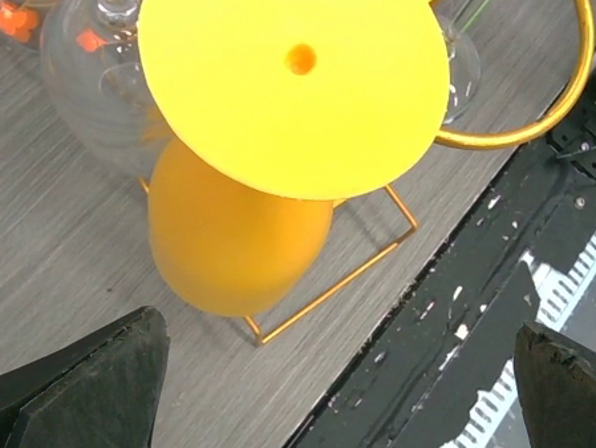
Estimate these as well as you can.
Input: How far does point <53, 156> lie from the point of view of this shot in millimeters?
Output: Estimated at 462 millimeters.
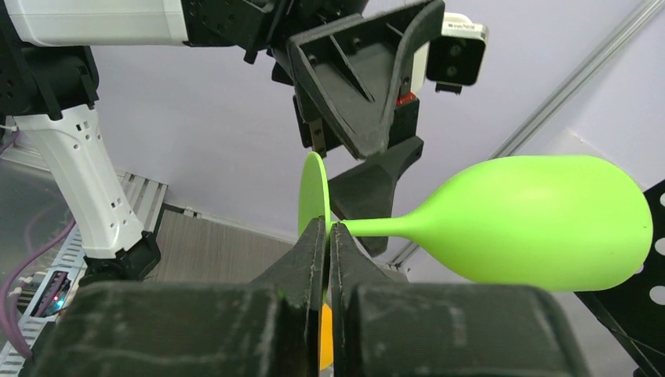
Input: How far does point <596, 76> lie from the point of view of this shot in millimeters?
Output: Estimated at 770 millimeters.
